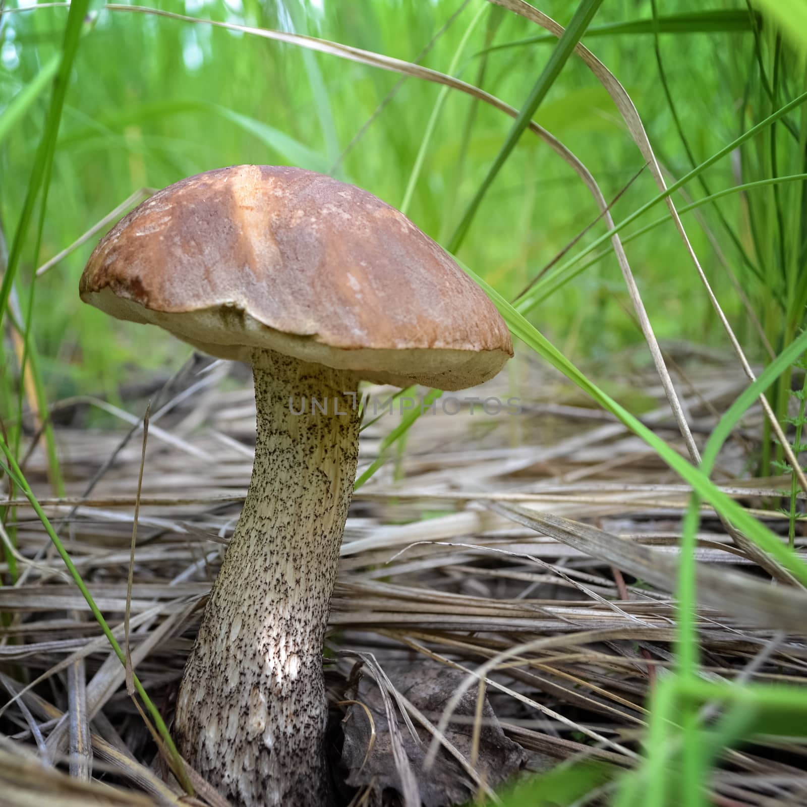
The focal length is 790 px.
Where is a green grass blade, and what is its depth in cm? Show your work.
Location: (645, 26)
Opposite edges: (474, 55), (747, 16)
Span in the image = √((747 − 474)² + (55 − 16)²) = 276 px
Real span ≈ 7.8 cm
Depth = focal length × real span / span in the image = 790 × 7.8 / 276 = 22.3 cm
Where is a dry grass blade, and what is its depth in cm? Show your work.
Location: (131, 563)
Opposite edges: (131, 696), (148, 403)
Span in the image = √((148 − 131)² + (696 − 403)²) = 293 px
Real span ≈ 7.0 cm
Depth = focal length × real span / span in the image = 790 × 7.0 / 293 = 18.9 cm
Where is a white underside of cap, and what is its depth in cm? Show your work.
Location: (260, 337)
Opposite edges: (82, 298), (492, 375)
Span in the image = √((492 − 82)² + (375 − 298)²) = 417 px
Real span ≈ 9.6 cm
Depth = focal length × real span / span in the image = 790 × 9.6 / 417 = 18.2 cm
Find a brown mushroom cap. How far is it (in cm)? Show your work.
Location: (298, 278)
Opposite edges: (105, 236), (505, 327)
Span in the image = √((505 − 105)² + (327 − 236)²) = 410 px
Real span ≈ 9.1 cm
Depth = focal length × real span / span in the image = 790 × 9.1 / 410 = 17.5 cm
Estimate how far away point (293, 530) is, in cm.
20.6
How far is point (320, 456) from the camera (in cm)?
20.8
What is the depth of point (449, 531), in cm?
25.2
